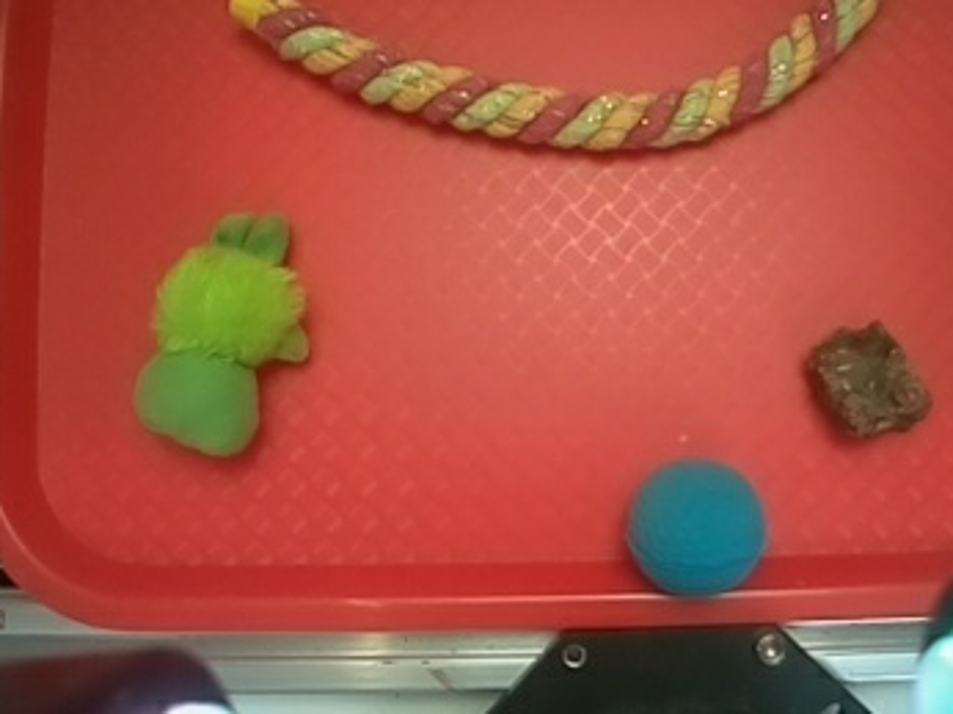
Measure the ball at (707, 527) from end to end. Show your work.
Physical size ≈ 4.1 cm
Endpoints: (629, 527), (767, 527)
Apparent size = 767 - 629 = 138 px
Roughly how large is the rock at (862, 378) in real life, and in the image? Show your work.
Physical size ≈ 3.6 cm
Endpoints: (838, 329), (889, 433)
Apparent size = sqrt((889 - 838)^2 + (433 - 329)^2) = 116 px
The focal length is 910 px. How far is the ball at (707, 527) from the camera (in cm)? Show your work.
Distance from the camera = focal length * physical size / apparent size = 910 * 4.1 / 138 = 27.0 cm
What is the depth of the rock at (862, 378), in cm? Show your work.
Distance from the camera = focal length * physical size / apparent size = 910 * 3.6 / 116 = 28.2 cm
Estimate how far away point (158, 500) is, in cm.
29.0
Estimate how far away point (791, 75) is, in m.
0.297
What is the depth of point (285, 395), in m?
0.294
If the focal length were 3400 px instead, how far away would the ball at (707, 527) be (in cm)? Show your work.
Distance from the camera = focal length * physical size / apparent size = 3400 * 4.1 / 138 = 101.0 cm
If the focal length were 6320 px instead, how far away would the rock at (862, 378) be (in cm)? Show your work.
Distance from the camera = focal length * physical size / apparent size = 6320 * 3.6 / 116 = 196.1 cm
